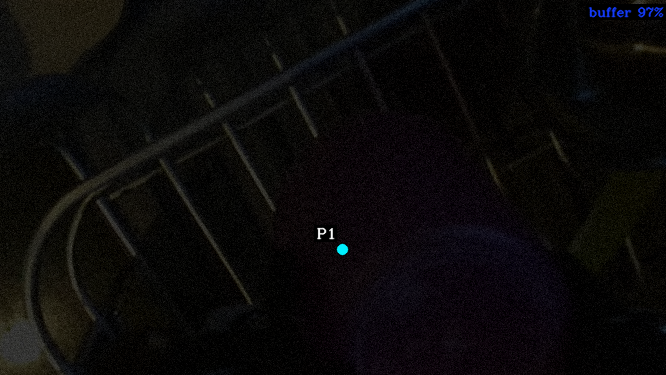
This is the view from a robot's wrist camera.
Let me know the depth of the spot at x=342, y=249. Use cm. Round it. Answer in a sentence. The spot at x=342, y=249 sits about 14 centimetres away.
